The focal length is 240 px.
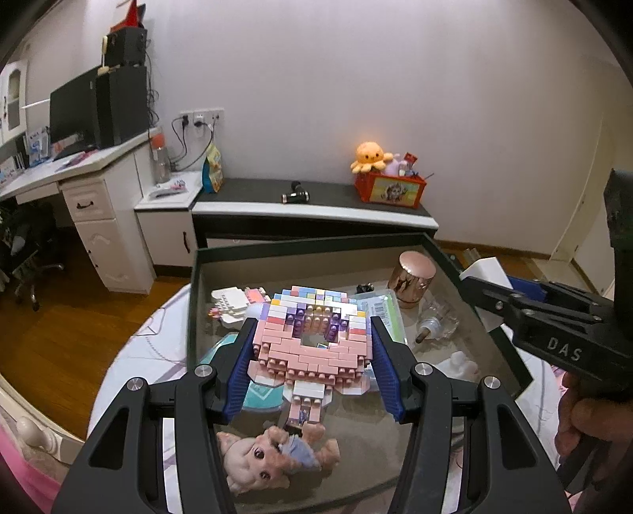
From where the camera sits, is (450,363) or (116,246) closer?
(450,363)

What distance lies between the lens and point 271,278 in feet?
0.870

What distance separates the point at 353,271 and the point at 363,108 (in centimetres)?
110.7

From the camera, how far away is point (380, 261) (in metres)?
0.299

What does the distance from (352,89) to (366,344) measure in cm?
125.7

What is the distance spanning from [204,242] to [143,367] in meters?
0.992

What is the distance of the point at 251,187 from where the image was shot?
3.836ft

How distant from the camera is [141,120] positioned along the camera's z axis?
0.838m

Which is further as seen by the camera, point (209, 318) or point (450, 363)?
point (209, 318)

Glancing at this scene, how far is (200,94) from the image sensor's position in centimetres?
91.8

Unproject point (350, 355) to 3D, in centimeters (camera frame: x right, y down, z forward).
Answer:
(1.6, 3.9, 9.4)

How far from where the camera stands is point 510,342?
0.169m

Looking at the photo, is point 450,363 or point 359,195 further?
point 359,195

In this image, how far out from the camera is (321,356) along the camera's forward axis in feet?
0.303

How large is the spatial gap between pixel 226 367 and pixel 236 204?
102.9 centimetres

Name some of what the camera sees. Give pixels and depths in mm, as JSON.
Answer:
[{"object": "dark-rimmed box", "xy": [317, 243], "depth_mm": 260}, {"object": "small pink doll", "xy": [273, 455], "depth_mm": 111}, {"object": "white brick model", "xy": [234, 305], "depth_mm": 207}, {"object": "rose-gold cylinder", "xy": [414, 279], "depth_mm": 240}]

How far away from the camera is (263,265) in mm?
254

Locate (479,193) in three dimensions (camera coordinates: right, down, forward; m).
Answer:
(1.197, -0.474, 1.387)
